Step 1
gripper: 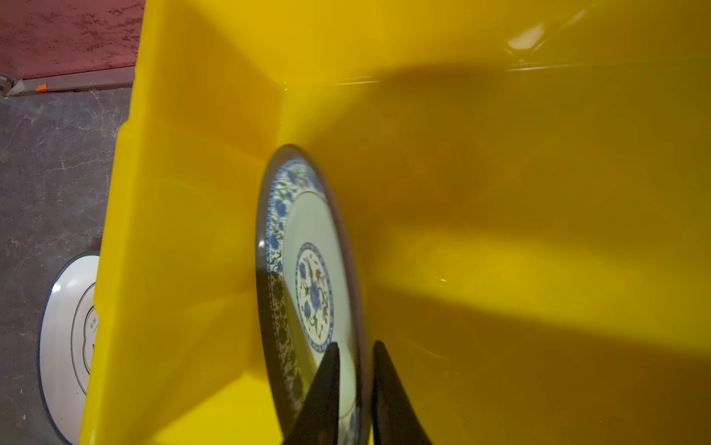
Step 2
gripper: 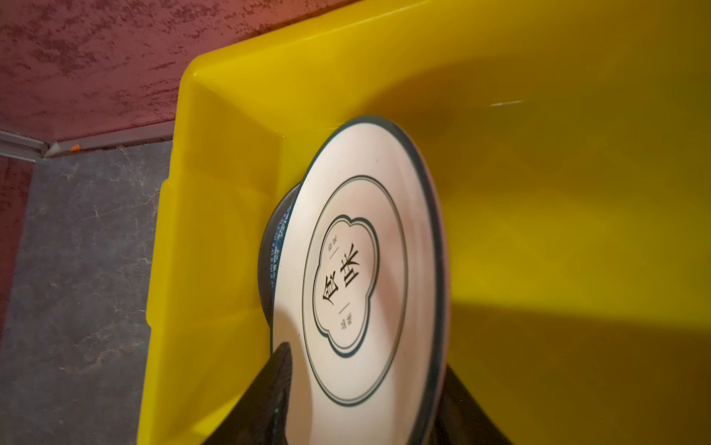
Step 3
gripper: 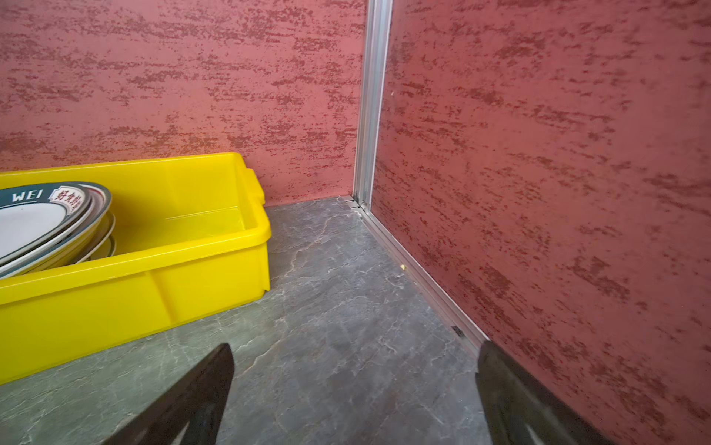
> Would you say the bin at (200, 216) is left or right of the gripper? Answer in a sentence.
Compared with the jaws, the bin at (200, 216) is off to the left.
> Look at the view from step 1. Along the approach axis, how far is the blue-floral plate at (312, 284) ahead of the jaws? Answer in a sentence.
The forward offset of the blue-floral plate at (312, 284) from the gripper's fingertips along the gripper's axis is 0.043 meters.
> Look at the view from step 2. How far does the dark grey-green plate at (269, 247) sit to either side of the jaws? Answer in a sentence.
The horizontal offset in the image from the tool tip to the dark grey-green plate at (269, 247) is 0.071 meters left.
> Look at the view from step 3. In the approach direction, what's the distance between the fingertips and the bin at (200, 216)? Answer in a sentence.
The bin at (200, 216) lies ahead of the gripper tips, along the gripper axis, by 0.310 meters.
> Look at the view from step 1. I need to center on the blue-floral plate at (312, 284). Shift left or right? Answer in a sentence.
To center on the blue-floral plate at (312, 284), the arm must translate left.
